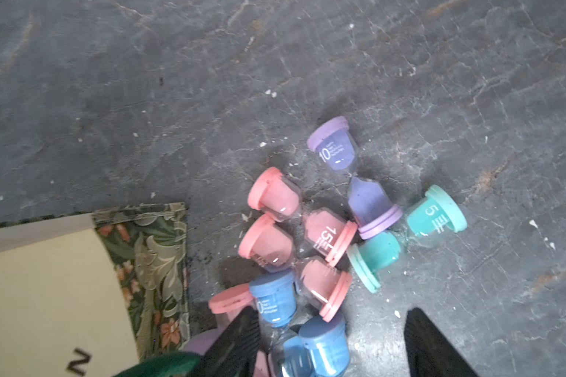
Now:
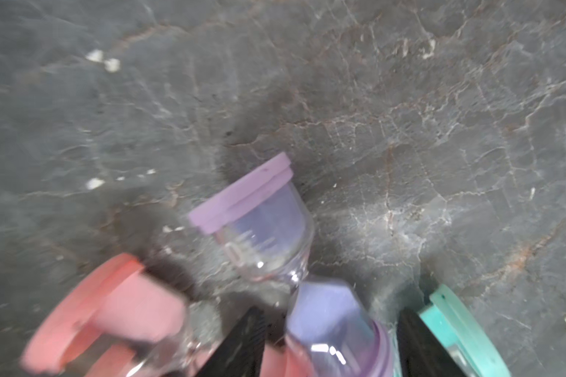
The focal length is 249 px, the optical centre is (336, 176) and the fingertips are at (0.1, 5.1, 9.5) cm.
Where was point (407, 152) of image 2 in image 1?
[406, 121]
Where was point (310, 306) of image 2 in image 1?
[359, 191]
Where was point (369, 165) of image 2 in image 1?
[387, 129]
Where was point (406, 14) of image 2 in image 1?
[399, 58]
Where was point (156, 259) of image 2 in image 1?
[286, 177]
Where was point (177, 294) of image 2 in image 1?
[295, 193]
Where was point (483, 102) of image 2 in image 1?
[446, 92]
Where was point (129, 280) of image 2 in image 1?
[278, 179]
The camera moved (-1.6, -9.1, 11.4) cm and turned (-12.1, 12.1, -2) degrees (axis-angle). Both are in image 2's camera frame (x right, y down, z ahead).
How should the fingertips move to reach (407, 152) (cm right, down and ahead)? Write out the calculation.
In image 1: (406, 121)
Lens distortion: small
Corrected for the turn = (406, 121) rotated by (12.1, -12.1, 2) degrees = (357, 67)
Parallax in y = 67 - 152 = -85 px
Pixels from centre = 67 - 176 = -109 px
Depth = (focal length · move down - pixels from centre · move ahead) / parallax = (249 · (-9.1) - (-109) · 11.4) / (-85) = (-2265.9 - (-1242.6)) / (-85) = -1023.3 / (-85) = 12.0 cm
Right of the camera = (x - centre x) · depth / focal length = (407 - 336) · 12.0 / 249 = 3.4 cm
Down from the camera = (y - centre y) · depth / focal length = (152 - 176) · 12.0 / 249 = -1.2 cm
Offset = (right, down, depth) - fingertips = (3.4, -1.2, 12.0) - (0.1, 5.1, 9.5) = (3.3, -6.3, 2.5) cm
If I closed now, would that point be between the fingertips? no
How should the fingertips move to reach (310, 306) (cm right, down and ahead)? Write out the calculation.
In image 1: (359, 191)
Lens distortion: small
Corrected for the turn = (359, 191) rotated by (12.1, -12.1, 2) degrees = (306, 138)
Parallax in y = 138 - 306 = -168 px
Pixels from centre = 138 - 176 = -38 px
Depth = (focal length · move down - pixels from centre · move ahead) / parallax = (249 · (-9.1) - (-38) · 11.4) / (-168) = (-2265.9 - (-433.2)) / (-168) = -1832.7 / (-168) = 10.9 cm
Right of the camera ≈ -1.2 cm
Down from the camera ≈ 5.4 cm
Offset = (right, down, depth) - fingertips = (-1.2, 5.4, 10.9) - (0.1, 5.1, 9.5) = (-1.3, 0.3, 1.4) cm
If I closed now, would that point be between the fingertips? maybe
